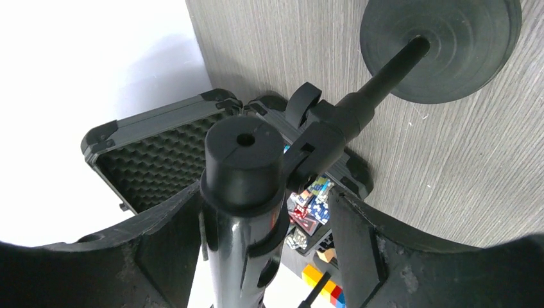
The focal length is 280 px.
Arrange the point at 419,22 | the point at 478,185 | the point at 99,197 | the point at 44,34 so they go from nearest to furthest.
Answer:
the point at 419,22 → the point at 478,185 → the point at 44,34 → the point at 99,197

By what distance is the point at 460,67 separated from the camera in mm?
210

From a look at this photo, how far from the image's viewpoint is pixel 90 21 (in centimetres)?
37.5

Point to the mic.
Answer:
(244, 157)

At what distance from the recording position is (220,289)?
0.468ft

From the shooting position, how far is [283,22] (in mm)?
324

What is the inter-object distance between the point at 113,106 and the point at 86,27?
0.118m

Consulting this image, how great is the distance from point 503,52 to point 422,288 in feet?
0.696

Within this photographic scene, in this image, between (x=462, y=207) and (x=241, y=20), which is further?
(x=241, y=20)

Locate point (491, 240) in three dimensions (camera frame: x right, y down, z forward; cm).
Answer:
(24.6, 9.6, 31.0)

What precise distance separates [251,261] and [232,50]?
37.6cm

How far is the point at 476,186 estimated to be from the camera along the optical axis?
0.281m

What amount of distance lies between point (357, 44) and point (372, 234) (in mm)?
244

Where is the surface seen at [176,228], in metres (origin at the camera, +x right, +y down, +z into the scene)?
(-0.033, 0.025, 0.096)

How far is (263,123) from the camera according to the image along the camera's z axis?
9.8 cm

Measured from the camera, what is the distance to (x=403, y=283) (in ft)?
0.203

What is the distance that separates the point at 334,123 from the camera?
0.153 meters

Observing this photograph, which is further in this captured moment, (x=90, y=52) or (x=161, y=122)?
(x=90, y=52)
